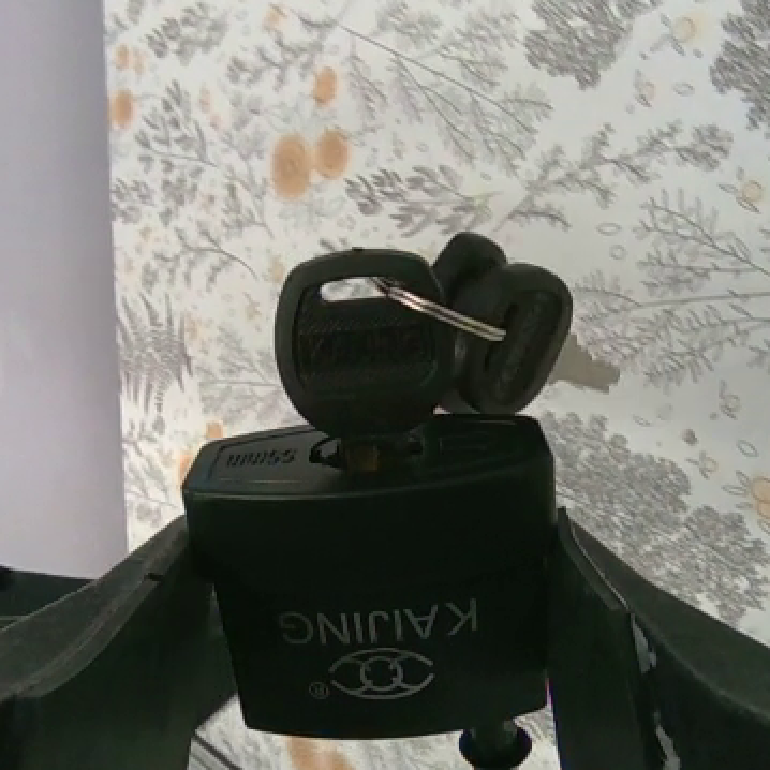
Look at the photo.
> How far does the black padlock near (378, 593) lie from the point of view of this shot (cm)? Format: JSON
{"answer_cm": 12.8}
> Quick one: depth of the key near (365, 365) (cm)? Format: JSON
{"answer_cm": 12.5}
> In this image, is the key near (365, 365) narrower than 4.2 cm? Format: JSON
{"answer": true}
